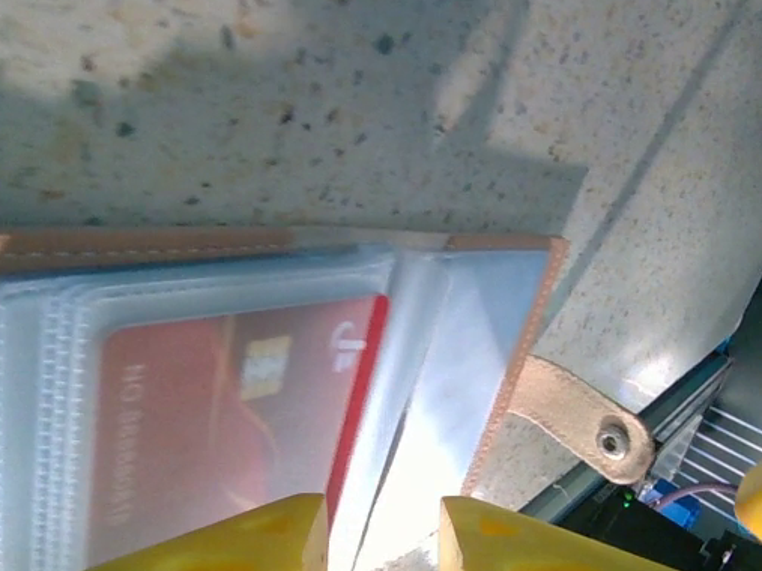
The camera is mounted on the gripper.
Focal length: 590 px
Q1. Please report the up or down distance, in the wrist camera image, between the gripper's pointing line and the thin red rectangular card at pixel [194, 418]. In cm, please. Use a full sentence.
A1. Relative to where the jaws point in the wrist view, the thin red rectangular card at pixel [194, 418] is 1.7 centimeters up.

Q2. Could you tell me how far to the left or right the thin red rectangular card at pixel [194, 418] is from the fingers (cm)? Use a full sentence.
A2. Laterally, the thin red rectangular card at pixel [194, 418] lies away from the gripper tips by 2.9 centimeters left.

